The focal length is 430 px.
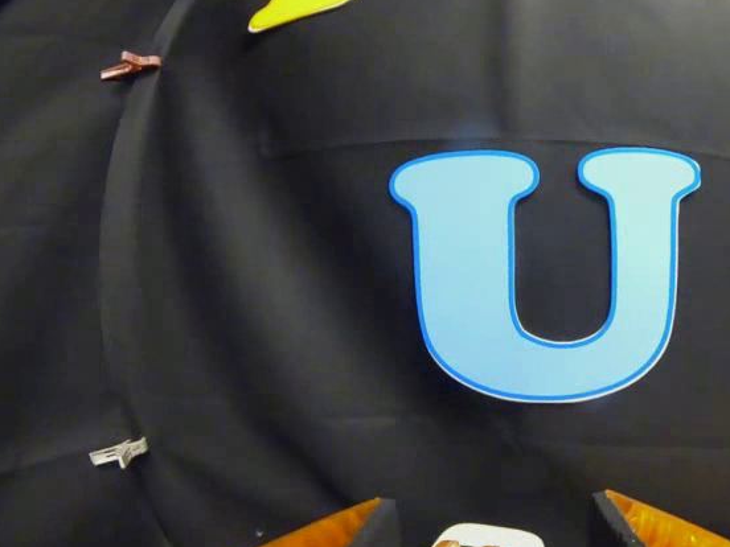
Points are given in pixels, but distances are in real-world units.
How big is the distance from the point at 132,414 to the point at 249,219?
0.407 metres

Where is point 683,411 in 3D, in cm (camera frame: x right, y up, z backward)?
(31.9, -15.6, -31.9)

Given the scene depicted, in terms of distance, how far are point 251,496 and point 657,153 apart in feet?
2.462

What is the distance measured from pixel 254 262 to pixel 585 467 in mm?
486

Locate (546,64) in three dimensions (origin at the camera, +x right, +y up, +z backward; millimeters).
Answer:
(176, 272, -384)

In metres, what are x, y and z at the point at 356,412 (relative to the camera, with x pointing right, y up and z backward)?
(-0.016, -0.187, -0.485)

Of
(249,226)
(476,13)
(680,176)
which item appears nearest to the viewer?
(680,176)

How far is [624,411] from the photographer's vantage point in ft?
1.146

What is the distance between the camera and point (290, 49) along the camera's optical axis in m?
0.533

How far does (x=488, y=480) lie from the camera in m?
0.416

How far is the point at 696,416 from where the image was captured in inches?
12.27

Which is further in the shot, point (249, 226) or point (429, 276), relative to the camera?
point (249, 226)

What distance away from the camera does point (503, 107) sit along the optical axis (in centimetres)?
40.7

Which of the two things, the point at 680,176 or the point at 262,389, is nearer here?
the point at 680,176

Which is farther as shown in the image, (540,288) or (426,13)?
(426,13)

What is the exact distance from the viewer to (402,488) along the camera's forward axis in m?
0.463

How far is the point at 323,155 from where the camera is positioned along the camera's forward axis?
0.502 metres

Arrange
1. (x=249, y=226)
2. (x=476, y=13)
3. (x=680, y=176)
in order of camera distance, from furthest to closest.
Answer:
(x=249, y=226) → (x=476, y=13) → (x=680, y=176)

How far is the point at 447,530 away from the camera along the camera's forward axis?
42.4 cm

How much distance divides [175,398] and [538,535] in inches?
22.26

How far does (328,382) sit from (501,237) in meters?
0.280

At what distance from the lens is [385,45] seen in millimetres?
468

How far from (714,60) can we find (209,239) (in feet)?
2.233
